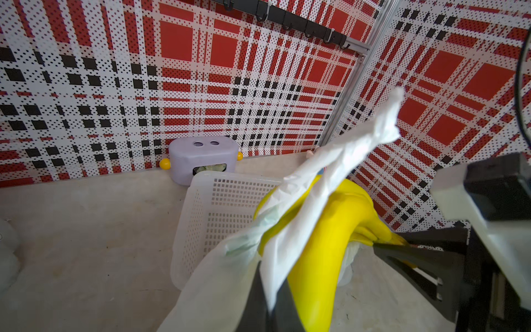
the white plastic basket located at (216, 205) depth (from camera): 52.7 cm
